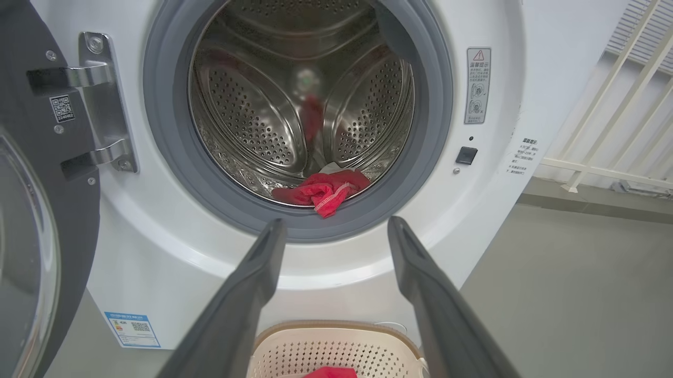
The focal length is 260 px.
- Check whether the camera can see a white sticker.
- yes
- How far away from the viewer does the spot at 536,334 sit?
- approximately 28 in
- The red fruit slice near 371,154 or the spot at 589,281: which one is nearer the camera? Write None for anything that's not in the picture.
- None
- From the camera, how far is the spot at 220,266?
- approximately 15 in
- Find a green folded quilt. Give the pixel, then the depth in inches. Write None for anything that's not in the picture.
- None
